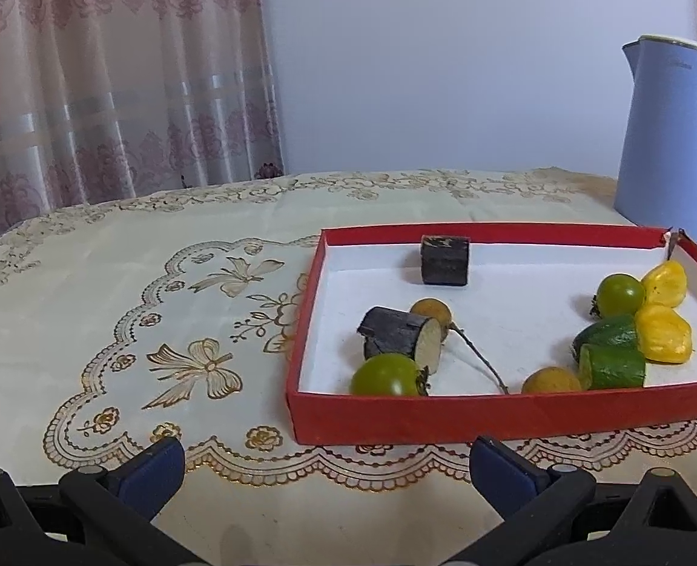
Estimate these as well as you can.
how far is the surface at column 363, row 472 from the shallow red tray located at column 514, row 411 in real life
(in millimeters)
~72 mm
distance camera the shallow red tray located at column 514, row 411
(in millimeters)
~184 mm
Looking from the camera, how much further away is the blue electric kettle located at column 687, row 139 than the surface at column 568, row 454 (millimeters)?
~190 mm
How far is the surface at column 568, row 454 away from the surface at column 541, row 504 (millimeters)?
~132 mm
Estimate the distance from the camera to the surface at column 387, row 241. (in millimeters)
~348 mm
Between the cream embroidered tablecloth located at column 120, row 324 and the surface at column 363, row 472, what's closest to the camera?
the surface at column 363, row 472
